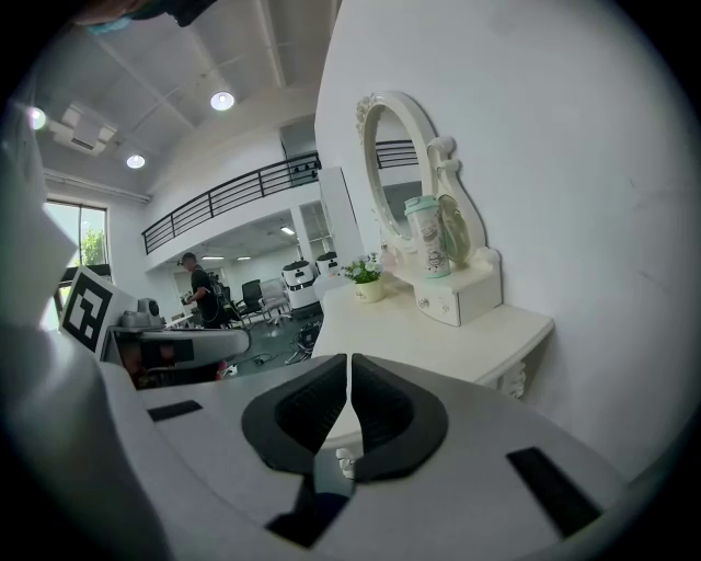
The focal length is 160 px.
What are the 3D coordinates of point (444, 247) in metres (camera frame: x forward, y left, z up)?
(0.342, -0.210, 0.068)

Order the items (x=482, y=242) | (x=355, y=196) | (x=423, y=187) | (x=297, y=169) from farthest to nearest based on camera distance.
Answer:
(x=297, y=169) → (x=355, y=196) → (x=423, y=187) → (x=482, y=242)

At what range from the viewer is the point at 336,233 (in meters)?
1.648

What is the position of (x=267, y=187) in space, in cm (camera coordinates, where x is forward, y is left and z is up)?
(350.0, 203.5, 217.9)

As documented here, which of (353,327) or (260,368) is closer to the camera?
(353,327)

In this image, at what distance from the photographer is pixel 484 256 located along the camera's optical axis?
0.301 metres

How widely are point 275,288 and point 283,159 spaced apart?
3.189 meters

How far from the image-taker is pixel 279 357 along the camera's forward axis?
1.807 metres

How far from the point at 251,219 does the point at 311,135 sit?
2.713 metres

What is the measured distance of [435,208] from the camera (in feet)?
1.065

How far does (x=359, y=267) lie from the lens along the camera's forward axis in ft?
1.926

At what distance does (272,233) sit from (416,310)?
190.97 inches

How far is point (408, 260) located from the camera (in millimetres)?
706

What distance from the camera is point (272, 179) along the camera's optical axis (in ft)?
11.522

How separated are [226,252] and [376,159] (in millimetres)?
5332

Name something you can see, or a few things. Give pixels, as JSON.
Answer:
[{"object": "person", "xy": [203, 288]}]

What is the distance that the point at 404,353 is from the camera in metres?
0.279

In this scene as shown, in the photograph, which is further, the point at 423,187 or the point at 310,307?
the point at 310,307
